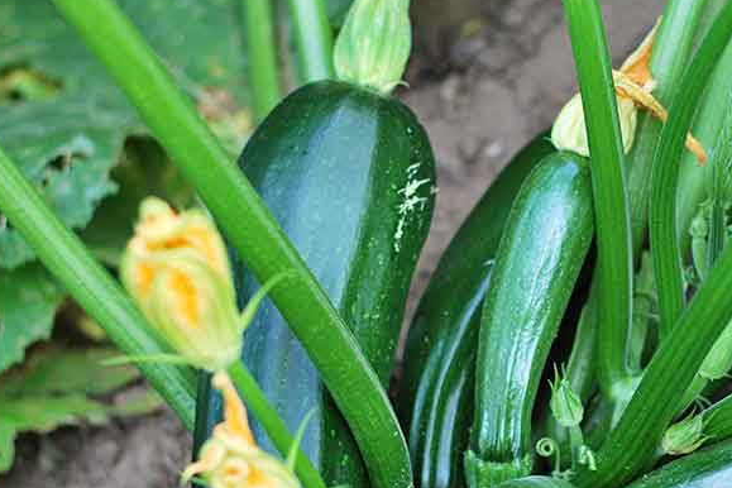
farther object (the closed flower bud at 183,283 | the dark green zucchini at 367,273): the dark green zucchini
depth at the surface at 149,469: 98.8 cm
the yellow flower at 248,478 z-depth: 58.2 cm
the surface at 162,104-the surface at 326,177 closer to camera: the surface at 162,104
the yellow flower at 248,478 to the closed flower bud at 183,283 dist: 5.9 cm
